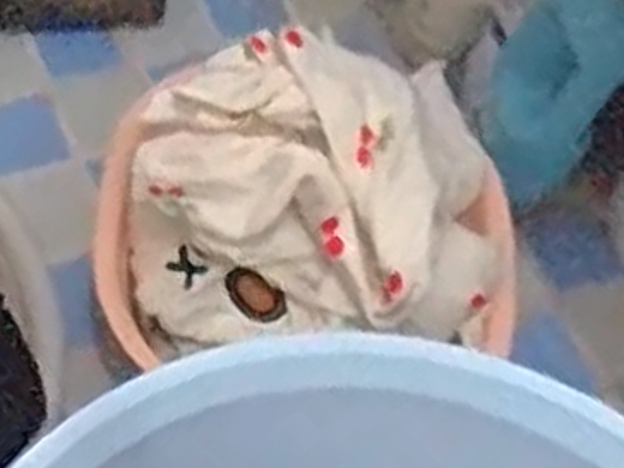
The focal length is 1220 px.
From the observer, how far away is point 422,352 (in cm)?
56.2

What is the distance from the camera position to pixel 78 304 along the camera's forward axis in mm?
869

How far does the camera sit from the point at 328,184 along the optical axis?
0.720 metres

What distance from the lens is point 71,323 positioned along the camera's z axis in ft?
2.804

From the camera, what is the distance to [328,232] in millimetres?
735

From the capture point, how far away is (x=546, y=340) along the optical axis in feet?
3.328

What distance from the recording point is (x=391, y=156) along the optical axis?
731 millimetres

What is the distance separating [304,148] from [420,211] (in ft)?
0.251

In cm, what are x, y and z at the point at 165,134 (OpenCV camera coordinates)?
(-9.1, -6.1, 74.9)

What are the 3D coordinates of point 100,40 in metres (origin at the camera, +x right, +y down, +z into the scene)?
(-0.174, -0.159, 0.989)

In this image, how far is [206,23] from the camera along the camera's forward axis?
1026mm

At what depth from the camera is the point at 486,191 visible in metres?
0.856

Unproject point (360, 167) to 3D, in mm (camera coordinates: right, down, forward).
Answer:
(28, -40, 736)
